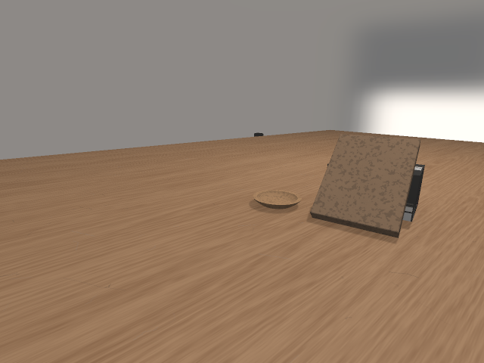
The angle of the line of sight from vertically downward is 75°.
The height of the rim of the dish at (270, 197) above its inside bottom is 6mm.
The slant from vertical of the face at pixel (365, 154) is 47°.
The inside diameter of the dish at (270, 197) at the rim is 43mm.
